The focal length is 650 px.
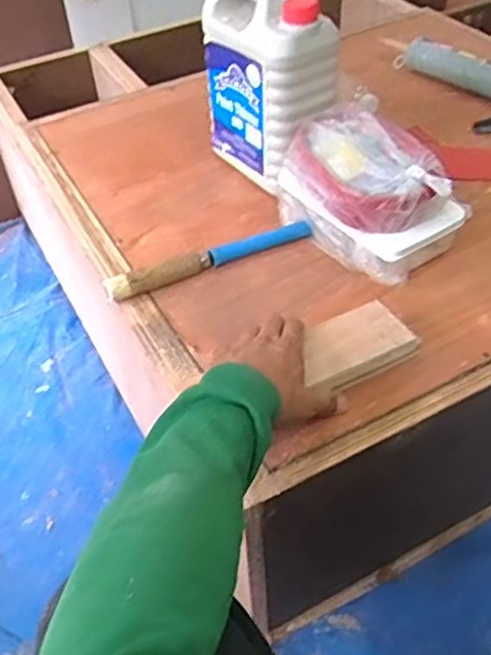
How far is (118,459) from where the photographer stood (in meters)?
0.996

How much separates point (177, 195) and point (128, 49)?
0.574 meters

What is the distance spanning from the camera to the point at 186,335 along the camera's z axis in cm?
72.0

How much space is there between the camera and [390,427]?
0.623m

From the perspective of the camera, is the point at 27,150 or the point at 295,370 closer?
the point at 295,370

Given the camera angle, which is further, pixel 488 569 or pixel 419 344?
pixel 488 569

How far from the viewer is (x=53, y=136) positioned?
1.031 meters

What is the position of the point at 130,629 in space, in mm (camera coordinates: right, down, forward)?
(-53, 141, 300)

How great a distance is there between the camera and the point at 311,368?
63.3 centimetres

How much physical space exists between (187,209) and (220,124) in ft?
0.447

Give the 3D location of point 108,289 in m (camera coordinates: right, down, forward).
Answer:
(-0.158, -0.044, 0.753)

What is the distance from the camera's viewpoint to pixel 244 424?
1.531 feet

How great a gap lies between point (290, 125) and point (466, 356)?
0.342 meters

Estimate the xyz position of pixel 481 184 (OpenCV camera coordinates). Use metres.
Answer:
(0.308, -0.186, 0.865)

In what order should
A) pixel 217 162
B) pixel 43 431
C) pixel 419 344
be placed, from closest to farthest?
pixel 419 344
pixel 217 162
pixel 43 431

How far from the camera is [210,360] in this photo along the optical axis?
2.149 ft

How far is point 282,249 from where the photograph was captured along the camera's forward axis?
81.9 centimetres

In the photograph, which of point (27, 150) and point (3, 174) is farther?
point (3, 174)

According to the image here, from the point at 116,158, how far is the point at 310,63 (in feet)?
1.129

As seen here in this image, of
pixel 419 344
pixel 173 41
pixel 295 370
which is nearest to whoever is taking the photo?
pixel 295 370

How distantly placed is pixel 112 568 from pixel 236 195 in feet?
2.140

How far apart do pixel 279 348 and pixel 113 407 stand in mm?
540

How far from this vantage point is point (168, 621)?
1.028ft
